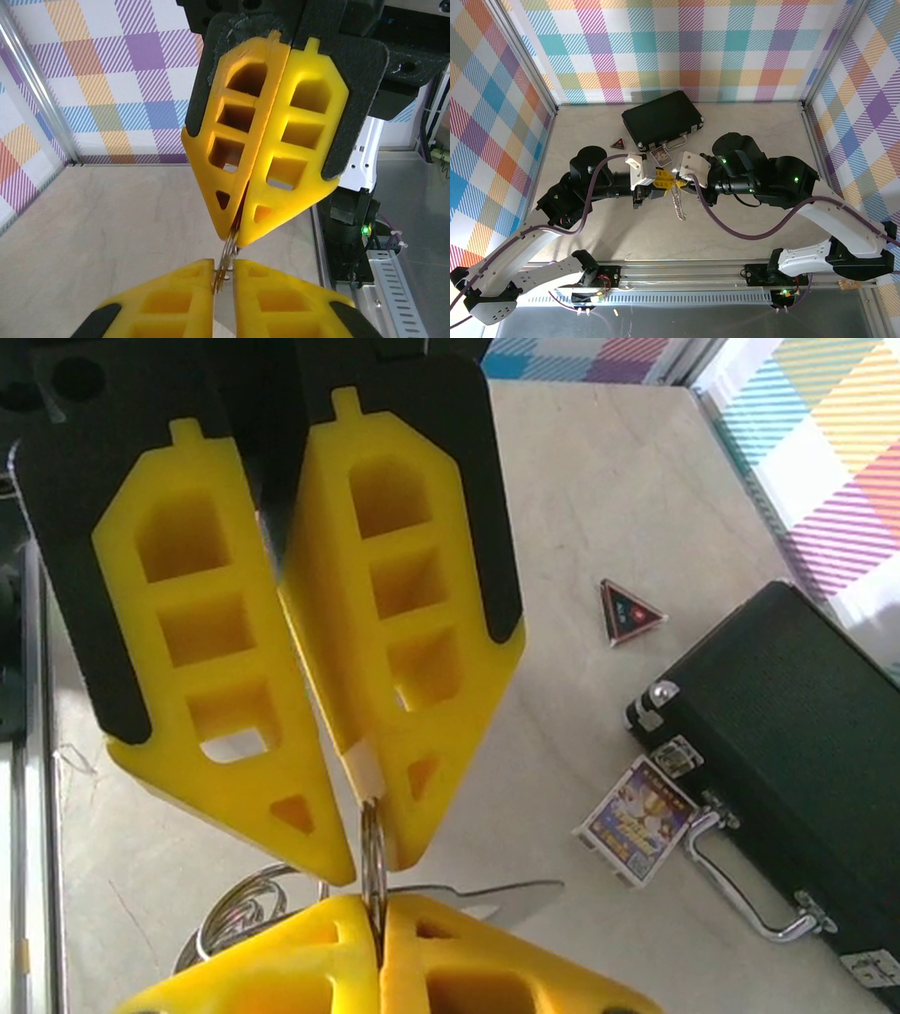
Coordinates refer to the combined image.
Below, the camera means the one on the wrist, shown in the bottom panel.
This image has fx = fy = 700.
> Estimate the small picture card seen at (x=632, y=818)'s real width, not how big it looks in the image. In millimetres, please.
62 mm
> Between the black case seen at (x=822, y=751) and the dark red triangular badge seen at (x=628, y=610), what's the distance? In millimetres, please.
190 mm
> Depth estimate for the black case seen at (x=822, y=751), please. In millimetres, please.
529 mm
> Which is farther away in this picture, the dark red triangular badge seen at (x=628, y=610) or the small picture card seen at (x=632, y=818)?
the dark red triangular badge
